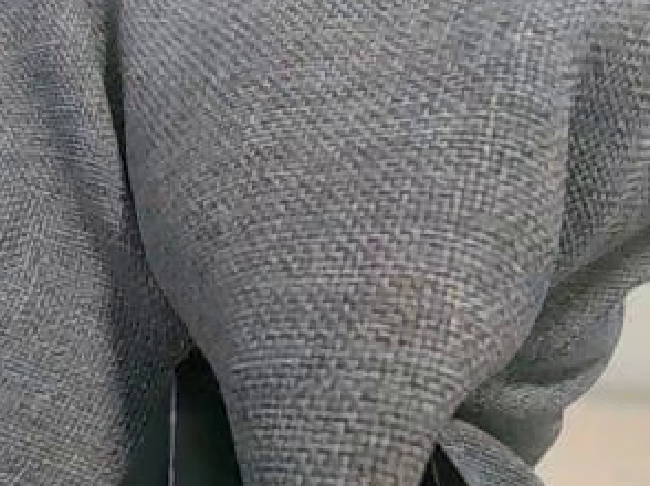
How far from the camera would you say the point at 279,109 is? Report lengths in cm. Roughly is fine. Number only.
8
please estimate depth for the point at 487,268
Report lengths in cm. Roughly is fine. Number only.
8
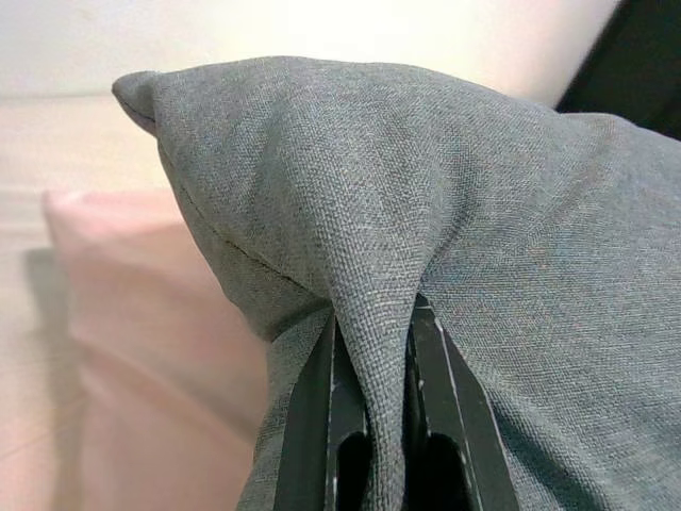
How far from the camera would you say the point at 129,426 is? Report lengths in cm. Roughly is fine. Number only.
32
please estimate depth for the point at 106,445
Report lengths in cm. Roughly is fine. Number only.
31
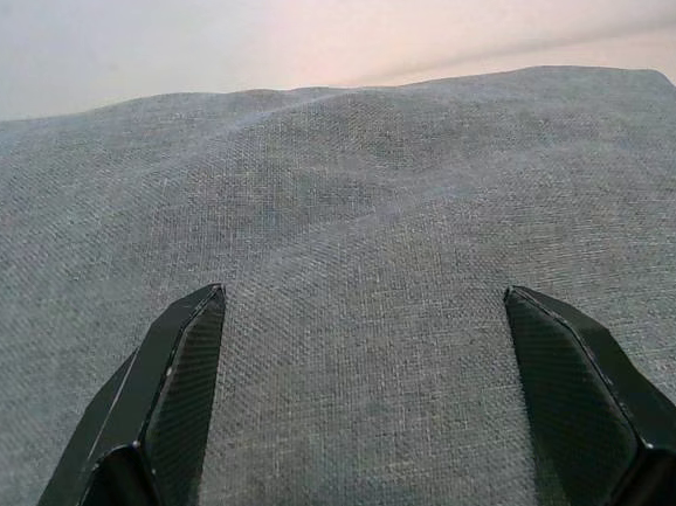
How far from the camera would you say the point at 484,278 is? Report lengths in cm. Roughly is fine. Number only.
11
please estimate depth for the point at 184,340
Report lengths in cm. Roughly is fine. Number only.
8
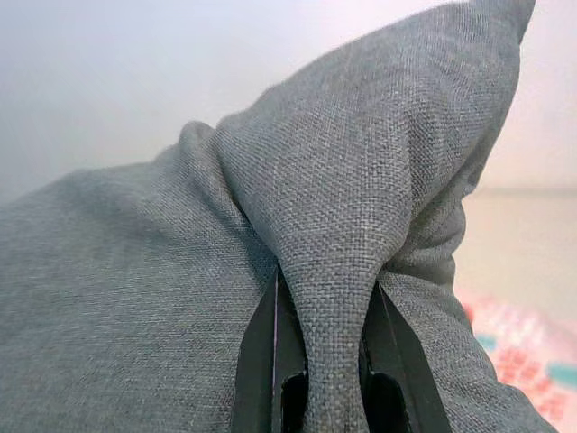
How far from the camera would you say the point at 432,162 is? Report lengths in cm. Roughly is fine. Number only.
9
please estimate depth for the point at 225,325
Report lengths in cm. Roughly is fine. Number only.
10
